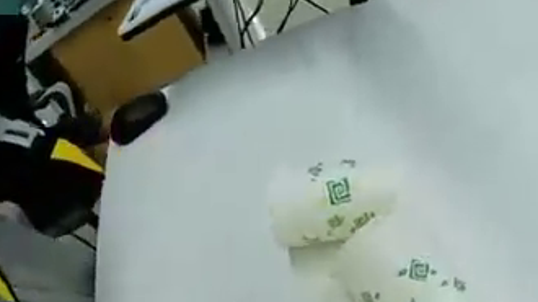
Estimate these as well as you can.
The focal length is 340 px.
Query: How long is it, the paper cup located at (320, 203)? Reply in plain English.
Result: Best guess, 90 mm.
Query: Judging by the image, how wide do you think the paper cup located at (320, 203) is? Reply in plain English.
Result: Something like 55 mm.
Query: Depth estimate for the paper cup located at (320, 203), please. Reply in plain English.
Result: Approximately 238 mm.
